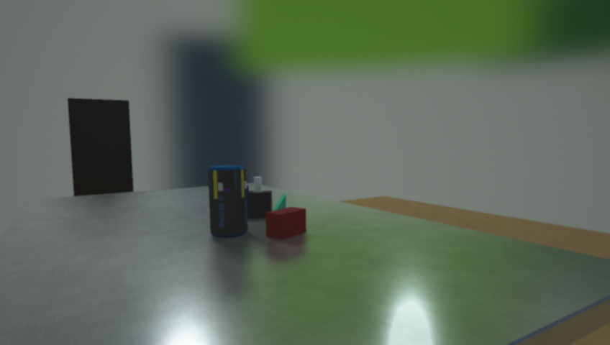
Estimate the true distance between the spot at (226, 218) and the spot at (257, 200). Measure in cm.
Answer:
about 16.9 centimetres
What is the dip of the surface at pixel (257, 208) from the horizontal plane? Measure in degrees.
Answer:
about 90°
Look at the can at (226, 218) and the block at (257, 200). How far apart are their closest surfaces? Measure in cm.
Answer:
about 9.9 centimetres
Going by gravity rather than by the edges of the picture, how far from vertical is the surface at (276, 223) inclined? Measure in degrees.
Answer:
about 0°
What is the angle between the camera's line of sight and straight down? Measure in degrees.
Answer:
about 85°
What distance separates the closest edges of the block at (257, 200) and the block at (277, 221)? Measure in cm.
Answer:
about 11.8 centimetres
